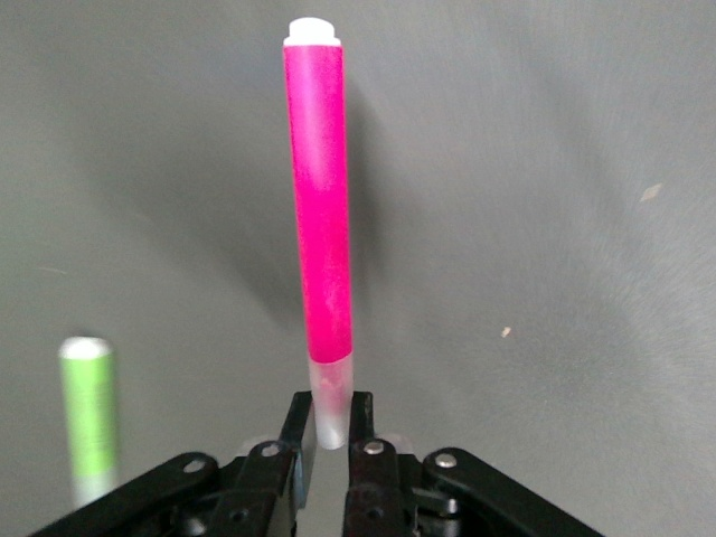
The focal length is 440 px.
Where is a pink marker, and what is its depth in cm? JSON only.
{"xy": [319, 201], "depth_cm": 11.7}
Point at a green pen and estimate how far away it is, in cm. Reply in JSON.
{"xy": [91, 408], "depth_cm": 24.4}
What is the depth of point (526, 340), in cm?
17.8
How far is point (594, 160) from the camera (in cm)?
14.7
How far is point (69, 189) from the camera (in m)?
0.202
